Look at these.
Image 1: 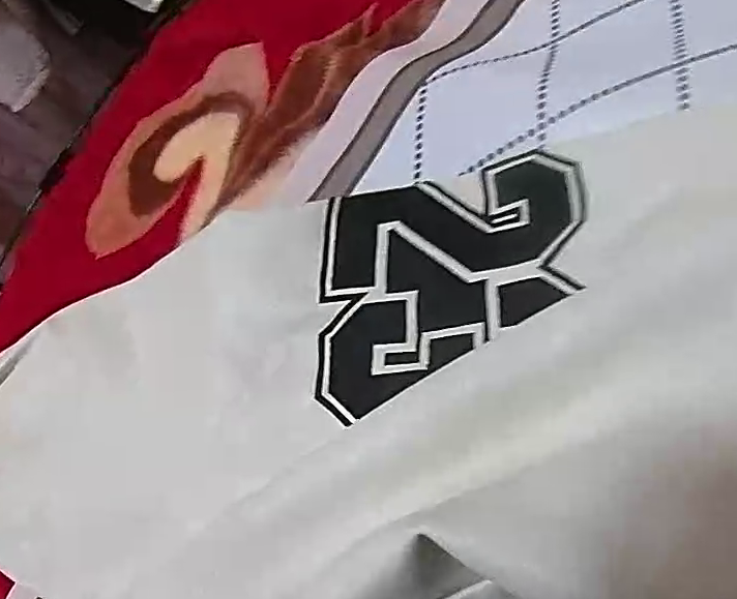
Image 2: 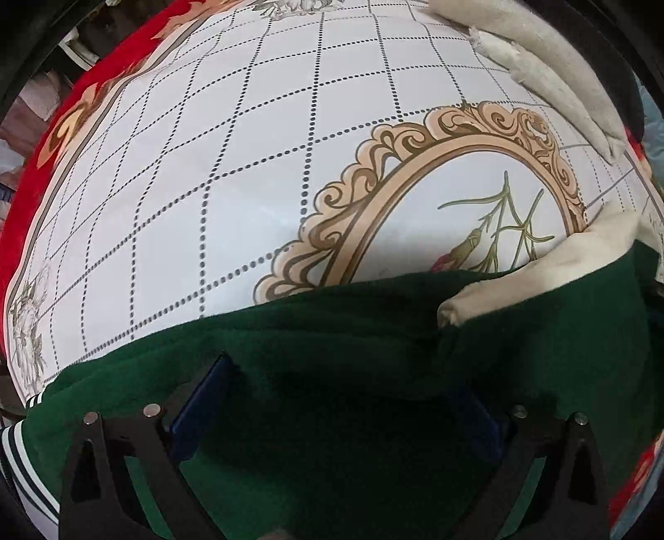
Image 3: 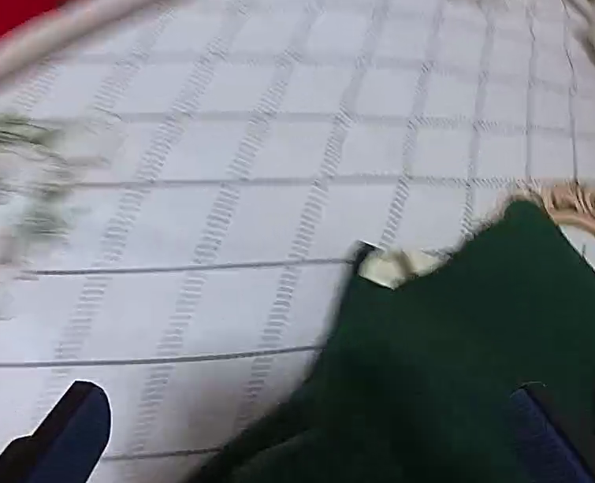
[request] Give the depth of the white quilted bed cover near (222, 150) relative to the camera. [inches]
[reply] 11.7in.
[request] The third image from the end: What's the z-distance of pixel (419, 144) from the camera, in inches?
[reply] 10.5in.
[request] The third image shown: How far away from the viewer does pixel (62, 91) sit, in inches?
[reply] 11.4in.
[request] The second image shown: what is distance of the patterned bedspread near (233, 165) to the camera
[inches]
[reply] 5.0in.
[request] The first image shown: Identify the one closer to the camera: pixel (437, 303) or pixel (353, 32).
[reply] Pixel (437, 303).
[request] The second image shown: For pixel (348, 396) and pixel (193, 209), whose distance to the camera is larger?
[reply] Pixel (193, 209).
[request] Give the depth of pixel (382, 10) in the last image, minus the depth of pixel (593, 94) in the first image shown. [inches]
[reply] 5.0in.
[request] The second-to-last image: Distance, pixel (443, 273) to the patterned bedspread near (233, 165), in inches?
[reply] 4.9in.
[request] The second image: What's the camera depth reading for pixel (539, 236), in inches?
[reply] 4.6in.
